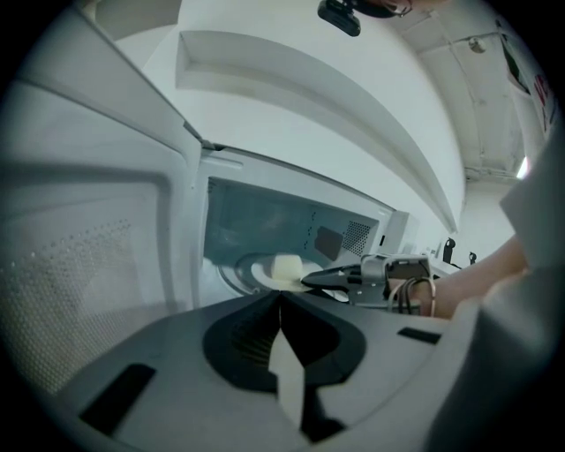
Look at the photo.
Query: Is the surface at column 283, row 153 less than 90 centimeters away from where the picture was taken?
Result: Yep.
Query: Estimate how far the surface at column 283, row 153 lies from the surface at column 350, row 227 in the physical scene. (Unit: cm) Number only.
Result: 35.4
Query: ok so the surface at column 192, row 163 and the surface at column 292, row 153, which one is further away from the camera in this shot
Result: surface at column 292, row 153
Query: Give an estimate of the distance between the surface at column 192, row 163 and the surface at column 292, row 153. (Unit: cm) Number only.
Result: 44.9
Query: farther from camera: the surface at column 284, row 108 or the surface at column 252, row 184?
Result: surface at column 284, row 108
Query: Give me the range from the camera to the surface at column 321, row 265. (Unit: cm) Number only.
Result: 35.3
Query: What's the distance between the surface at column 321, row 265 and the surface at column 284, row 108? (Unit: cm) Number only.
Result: 56.9
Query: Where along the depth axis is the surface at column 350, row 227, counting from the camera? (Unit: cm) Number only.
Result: 28.2
